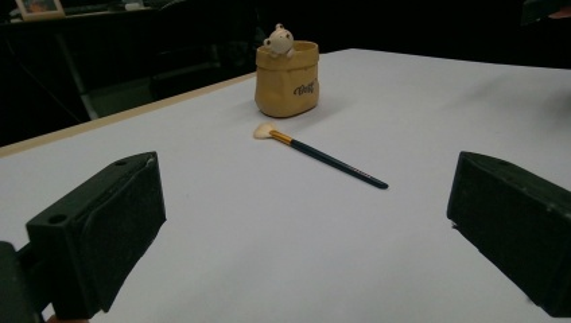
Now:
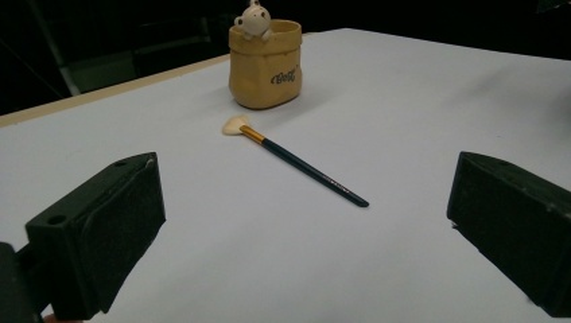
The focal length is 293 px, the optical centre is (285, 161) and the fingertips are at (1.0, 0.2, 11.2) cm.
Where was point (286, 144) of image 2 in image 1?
[311, 144]
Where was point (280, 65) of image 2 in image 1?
[301, 78]
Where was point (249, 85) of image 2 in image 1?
[274, 96]
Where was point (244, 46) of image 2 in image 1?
[270, 63]
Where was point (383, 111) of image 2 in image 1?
[392, 115]
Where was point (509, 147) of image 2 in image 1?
[509, 144]
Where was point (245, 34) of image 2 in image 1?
[272, 53]
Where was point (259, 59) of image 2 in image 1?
[283, 74]
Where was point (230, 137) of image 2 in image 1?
[261, 141]
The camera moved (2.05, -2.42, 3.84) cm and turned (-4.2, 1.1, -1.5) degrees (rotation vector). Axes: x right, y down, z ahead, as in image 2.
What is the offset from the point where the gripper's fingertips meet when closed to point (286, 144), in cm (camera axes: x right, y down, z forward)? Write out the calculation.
In image 1: (311, 144)
Lens distortion: small
With the camera's turn undone = (311, 144) rotated by (4.2, -1.1, 1.5) degrees = (306, 123)
Disparity in y = 123 - 144 = -21 px
Pixels from centre = 123 - 161 = -38 px
Depth = (focal length · move down - pixels from centre · move ahead) / disparity = (293 · (-2.42) - (-38) · 3.84) / (-21) = (-709.06 - (-145.92)) / (-21) = -563.14 / (-21) = 26.8 cm
Right of the camera = (x - centre x) · depth / focal length = (286 - 285) · 26.8 / 293 = 0.1 cm
Down from the camera = (y - centre y) · depth / focal length = (144 - 161) · 26.8 / 293 = -1.6 cm
Offset = (right, down, depth) - fingertips = (0.1, -1.6, 26.8) - (1.0, 0.2, 11.2) = (-0.9, -1.8, 15.6) cm
Between the fingers? no
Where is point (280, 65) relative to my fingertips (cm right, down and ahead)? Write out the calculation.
In image 1: (301, 78)
Lens distortion: small
With the camera's turn undone = (301, 78) rotated by (4.2, -1.1, 1.5) degrees = (298, 55)
Disparity in x = 298 - 280 = 18 px
Pixels from centre = 298 - 285 = 13 px
Depth = (focal length · move right - pixels from centre · move ahead) / disparity = (293 · 2.05 - 13 · 3.84) / 18 = (600.65 - 49.92) / 18 = 550.73 / 18 = 30.6 cm
Right of the camera = (x - centre x) · depth / focal length = (280 - 285) · 30.6 / 293 = -0.5 cm
Down from the camera = (y - centre y) · depth / focal length = (65 - 161) · 30.6 / 293 = -10.0 cm
Offset = (right, down, depth) - fingertips = (-0.5, -10.0, 30.6) - (1.0, 0.2, 11.2) = (-1.5, -10.2, 19.4) cm
Between the fingers? no
